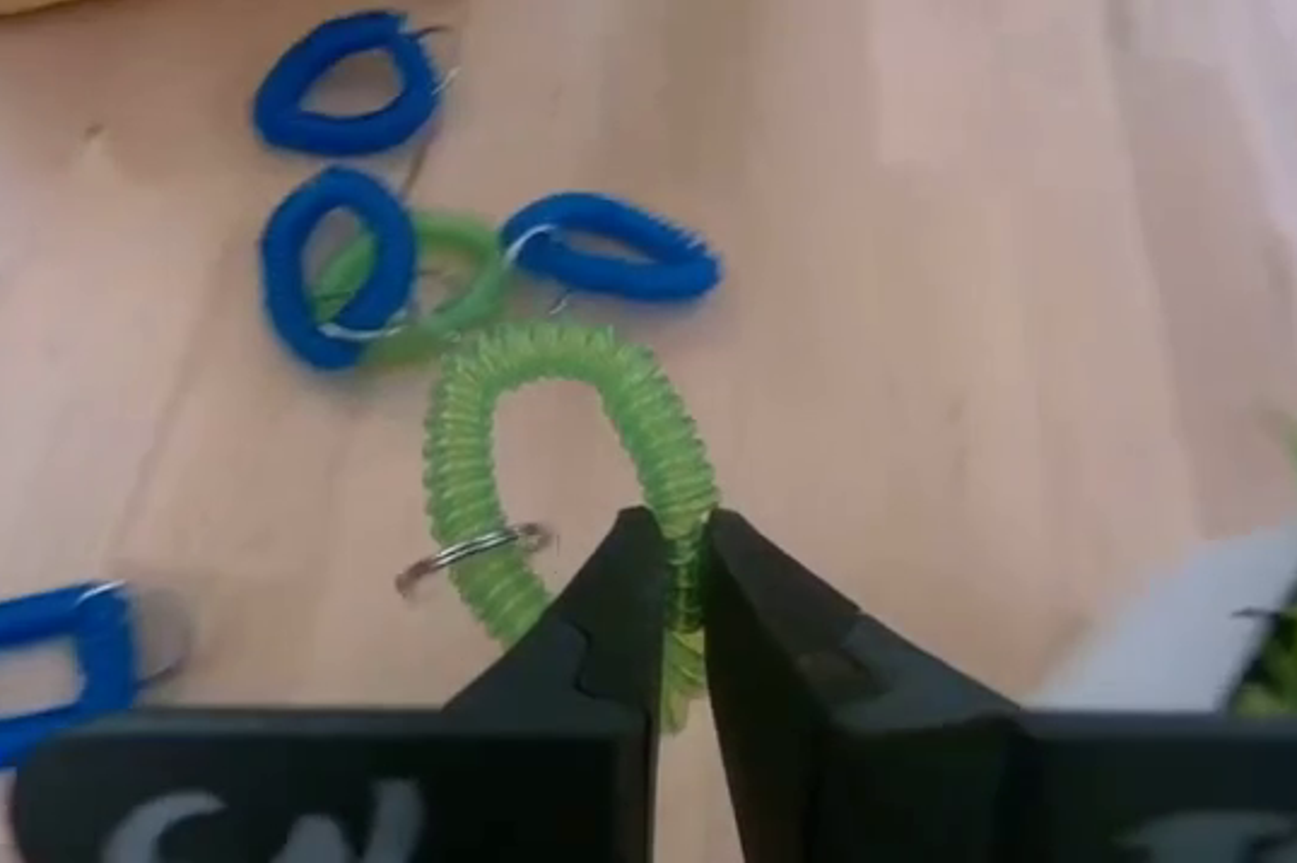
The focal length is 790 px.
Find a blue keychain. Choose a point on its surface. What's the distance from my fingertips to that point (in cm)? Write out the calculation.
Where the fingertips would meet: pixel (670, 563), depth ≈ 10.9 cm
Blue keychain: pixel (297, 128), depth ≈ 21.9 cm
Ahead = object depth - fingertip depth = 21.9 - 10.9 = 11.0 cm
Right of the fingertips ≈ -9.3 cm
Down from the fingertips ≈ -10.2 cm
Distance = sqrt(ahead^2 + right^2 + down^2) = sqrt(11.0^2 + (-9.3)^2 + (-10.2)^2) = 17.7 cm
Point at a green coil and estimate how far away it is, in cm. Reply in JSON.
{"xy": [524, 353], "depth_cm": 11.6}
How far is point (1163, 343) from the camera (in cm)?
25.1
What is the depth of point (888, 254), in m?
0.245
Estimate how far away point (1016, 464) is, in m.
0.224
